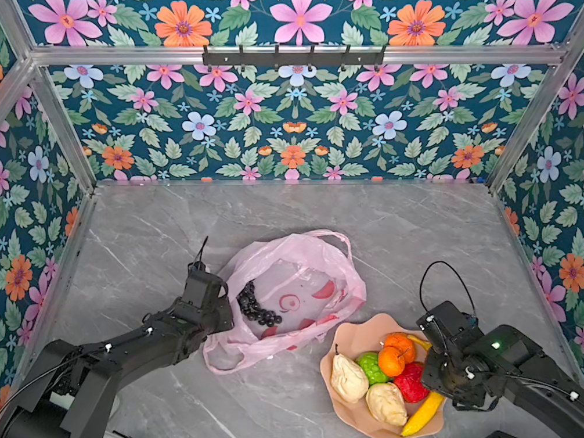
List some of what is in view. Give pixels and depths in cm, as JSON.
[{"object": "pale round fake fruit", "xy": [349, 378], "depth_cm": 79.6}, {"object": "green fake custard apple", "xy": [369, 360], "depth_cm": 83.8}]
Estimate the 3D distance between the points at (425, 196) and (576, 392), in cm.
76.1
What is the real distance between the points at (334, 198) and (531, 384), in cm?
74.6
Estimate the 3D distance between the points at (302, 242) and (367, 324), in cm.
22.0
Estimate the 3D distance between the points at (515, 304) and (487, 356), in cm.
52.3
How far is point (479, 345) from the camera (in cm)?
56.8
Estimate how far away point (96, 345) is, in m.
0.516
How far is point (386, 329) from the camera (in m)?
0.897
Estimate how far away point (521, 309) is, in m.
0.987
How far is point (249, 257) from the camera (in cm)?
94.9
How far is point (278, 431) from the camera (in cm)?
82.1
